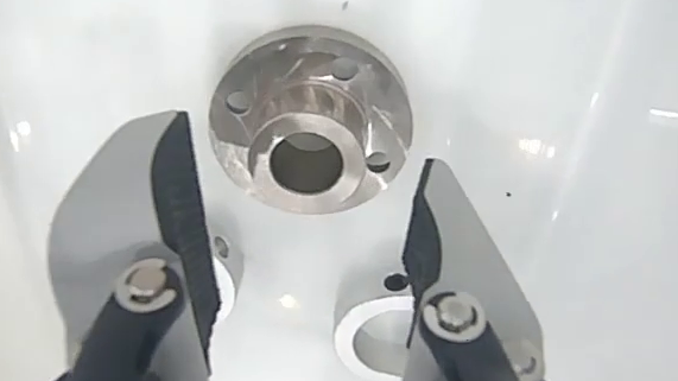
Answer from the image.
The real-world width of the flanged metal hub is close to 5.4 centimeters.
